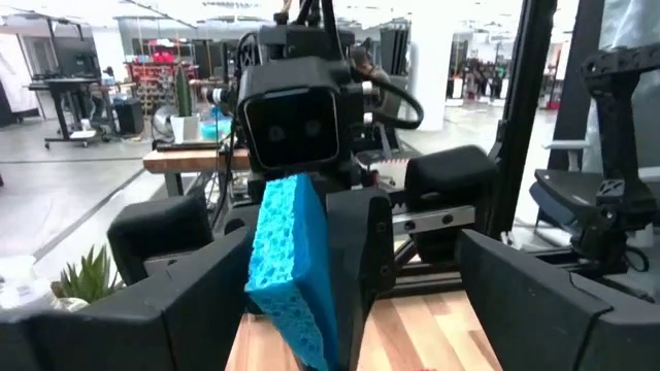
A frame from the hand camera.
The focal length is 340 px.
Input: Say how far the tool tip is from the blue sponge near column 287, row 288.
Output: 0.034 meters
